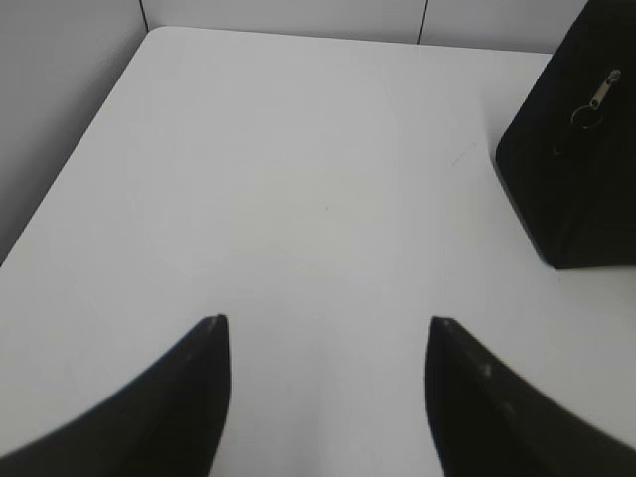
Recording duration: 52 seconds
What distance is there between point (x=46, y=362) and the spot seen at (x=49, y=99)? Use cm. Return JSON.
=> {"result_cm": 29.6}
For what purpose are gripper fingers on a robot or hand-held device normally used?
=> They are normally used to grasp and hold objects.
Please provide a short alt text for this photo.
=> Two dark gripper fingers extend over a mostly bare white surface, with a black object at the right edge.
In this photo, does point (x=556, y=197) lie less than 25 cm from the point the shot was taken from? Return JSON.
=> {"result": false}
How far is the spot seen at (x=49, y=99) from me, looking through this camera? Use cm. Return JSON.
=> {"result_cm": 52.5}
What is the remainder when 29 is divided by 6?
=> The remainder is 5.
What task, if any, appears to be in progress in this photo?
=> No clear task is evident
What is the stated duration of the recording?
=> 52 seconds
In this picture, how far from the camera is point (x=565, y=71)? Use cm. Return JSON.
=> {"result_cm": 41.5}
